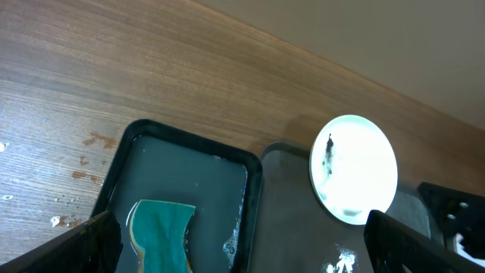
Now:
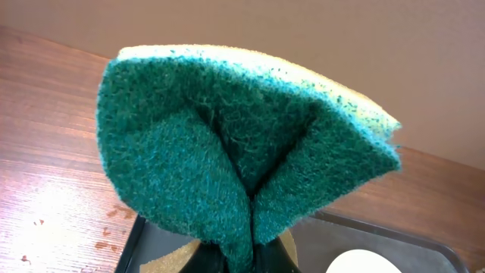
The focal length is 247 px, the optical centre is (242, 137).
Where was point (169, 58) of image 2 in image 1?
moved
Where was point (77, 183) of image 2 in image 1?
[44, 104]
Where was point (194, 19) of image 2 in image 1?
out of view
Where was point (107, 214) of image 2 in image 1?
[84, 142]
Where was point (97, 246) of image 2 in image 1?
[74, 175]
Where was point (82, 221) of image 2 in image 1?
[54, 148]
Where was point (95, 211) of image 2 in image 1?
[68, 138]
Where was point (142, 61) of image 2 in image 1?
moved
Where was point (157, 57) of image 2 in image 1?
moved
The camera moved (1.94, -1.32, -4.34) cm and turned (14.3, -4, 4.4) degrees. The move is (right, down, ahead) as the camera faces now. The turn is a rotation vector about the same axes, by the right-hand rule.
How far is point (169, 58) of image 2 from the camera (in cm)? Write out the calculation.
Same point in image 1: it moved, so can't triangulate
Estimated depth ≈ 5.0 cm
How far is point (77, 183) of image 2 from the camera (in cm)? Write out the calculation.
Same point in image 1: (44, 104)
Lens distortion: small
With the camera's turn undone = (44, 104) rotated by (-14.3, 4, -4.4) degrees = (70, 180)
Disparity in x = 70 - 77 = -7 px, too small to triangulate
Estimated depth ≈ 36.8 cm
